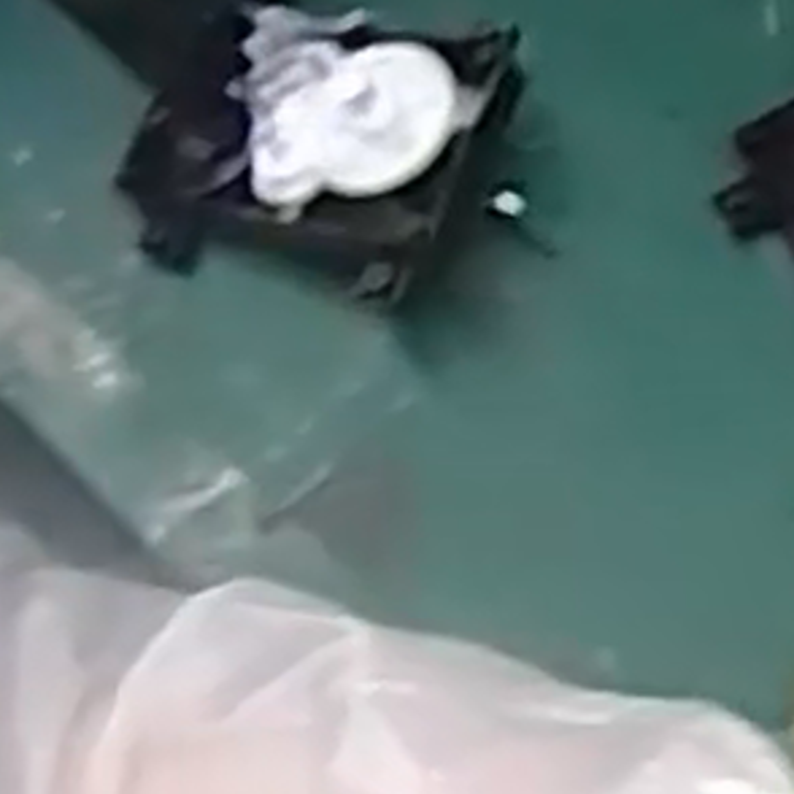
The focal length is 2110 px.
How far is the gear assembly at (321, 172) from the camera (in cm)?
56.9
